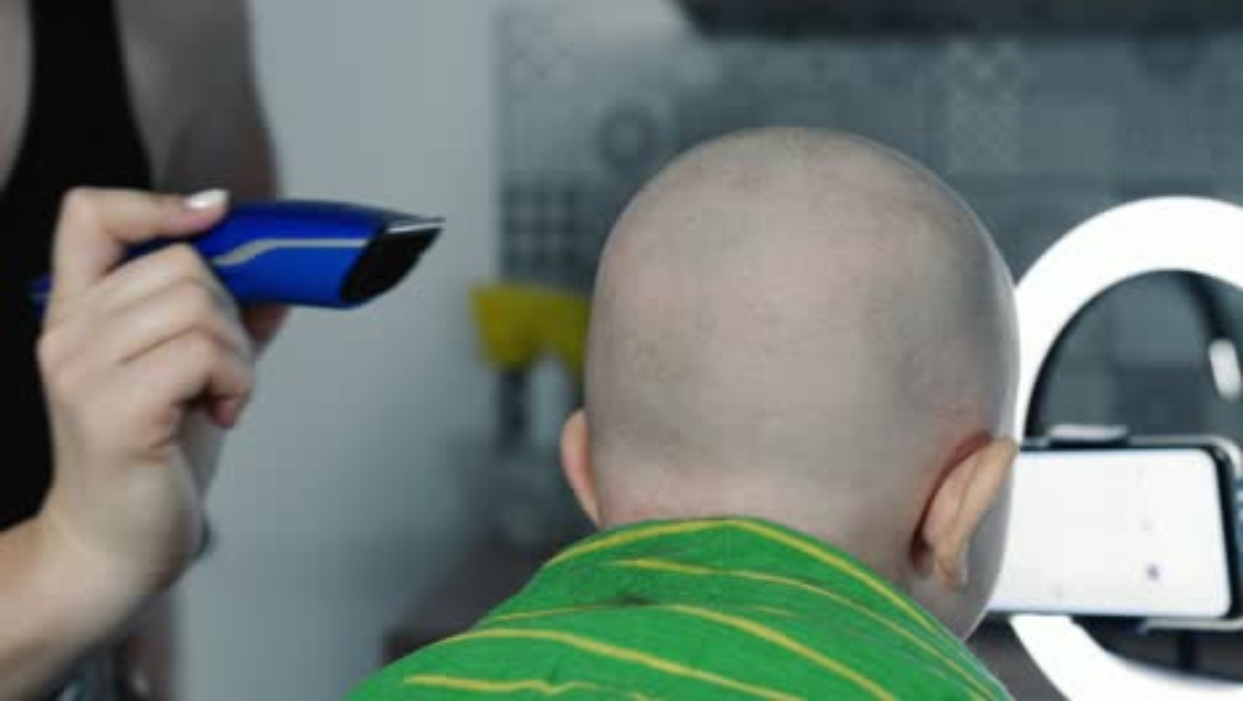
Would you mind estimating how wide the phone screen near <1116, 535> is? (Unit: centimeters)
About 7 cm, judging by the image.
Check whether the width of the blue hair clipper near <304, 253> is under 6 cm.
Yes.
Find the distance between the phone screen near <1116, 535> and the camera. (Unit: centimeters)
Its depth is about 119 cm.
